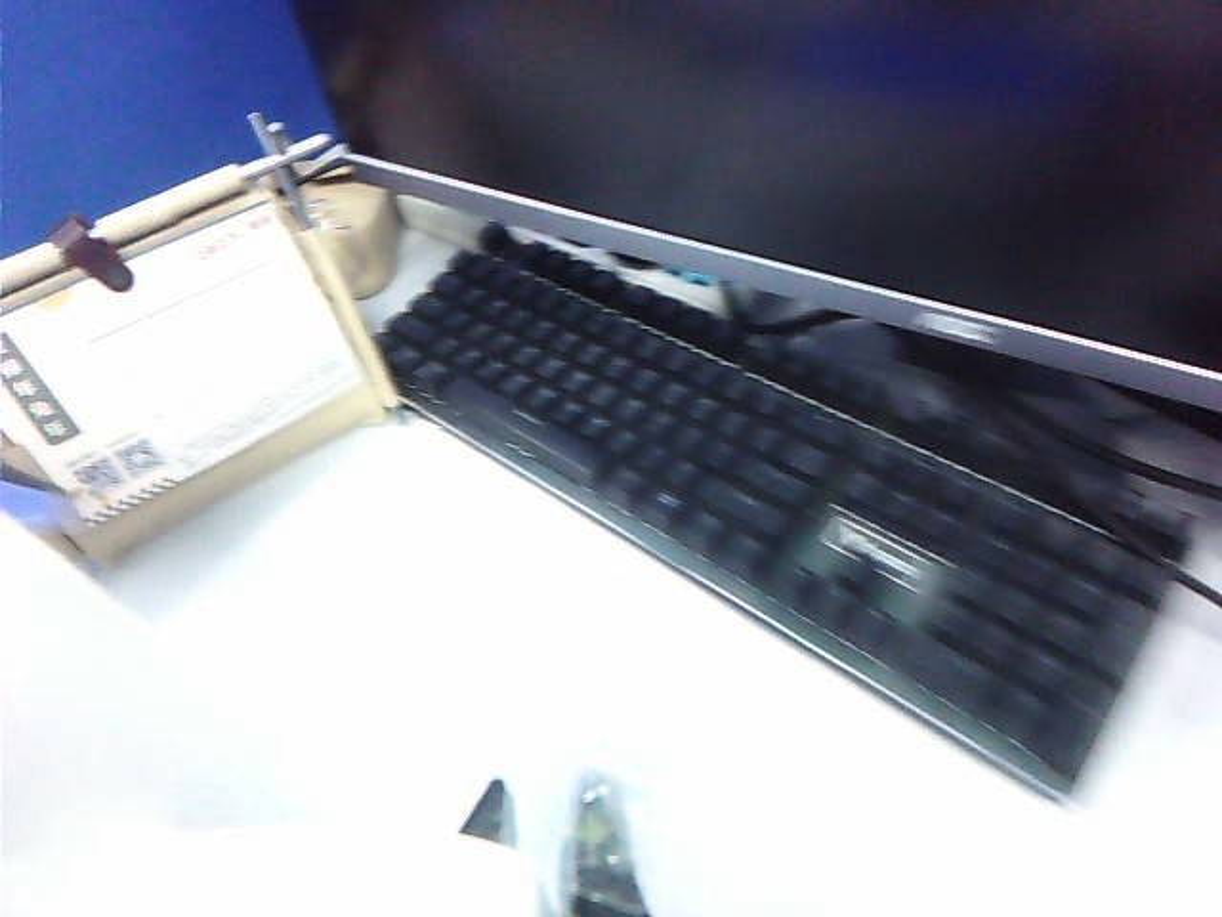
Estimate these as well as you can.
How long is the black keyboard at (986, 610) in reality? Approx. 0.421 meters.
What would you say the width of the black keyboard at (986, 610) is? Approx. 0.109 meters.
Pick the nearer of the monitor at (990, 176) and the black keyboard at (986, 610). The monitor.
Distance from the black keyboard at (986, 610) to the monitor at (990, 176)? Approx. 0.177 meters.
